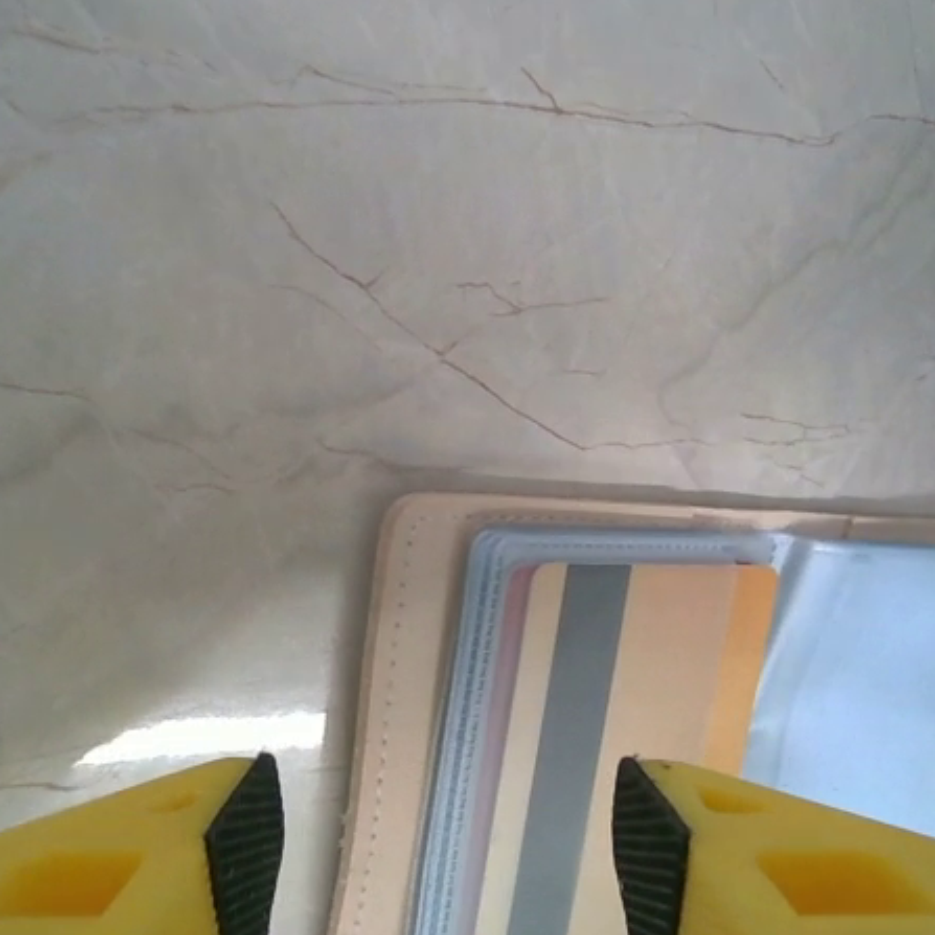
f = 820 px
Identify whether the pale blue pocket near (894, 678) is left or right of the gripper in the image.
right

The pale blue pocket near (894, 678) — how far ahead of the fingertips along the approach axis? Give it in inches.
2.6in

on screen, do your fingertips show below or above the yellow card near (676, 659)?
below

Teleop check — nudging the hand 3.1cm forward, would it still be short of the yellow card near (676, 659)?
yes

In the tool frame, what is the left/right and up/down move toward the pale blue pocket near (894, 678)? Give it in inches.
right 3.7in and down 1.4in

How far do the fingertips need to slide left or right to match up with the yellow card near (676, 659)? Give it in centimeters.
right 4.0cm

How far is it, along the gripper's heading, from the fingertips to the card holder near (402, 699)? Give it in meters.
0.031m

